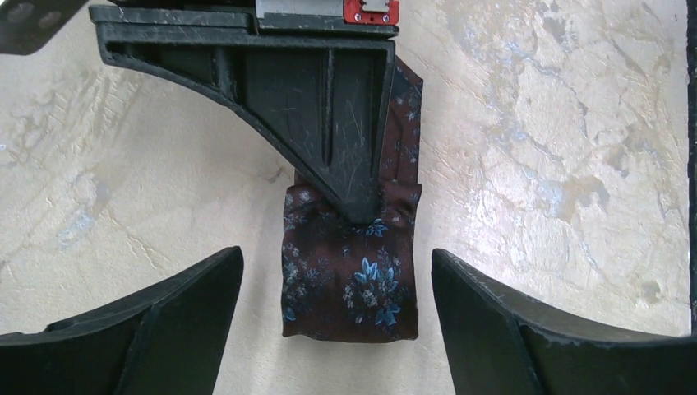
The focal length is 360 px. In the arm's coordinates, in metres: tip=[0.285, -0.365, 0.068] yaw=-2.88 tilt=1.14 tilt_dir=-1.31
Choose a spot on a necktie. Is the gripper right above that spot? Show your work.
Necktie: pixel (349, 290)
Where the gripper would land: (337, 262)
Offset right in the image ≈ 0.006 m
Offset up in the image ≈ -0.013 m
Image right, in the arm's axes = (cos(yaw), sin(yaw)) = (cos(-2.88), sin(-2.88)) = (-0.966, -0.259)
Image up, in the arm's axes = (-sin(yaw), cos(yaw)) = (0.259, -0.966)
Move = offset right × image right + offset up × image up = 0.006 × (-0.966, -0.259) + (-0.013) × (0.259, -0.966) = (-0.009, 0.011) m
Target = tip + move = (0.285, -0.365) + (-0.009, 0.011) = (0.276, -0.354) m
Distance to move = √((-0.009)² + 0.011²) = 0.014 m
Lined up (within 0.02 m)? 0.014 < 0.02, so yes
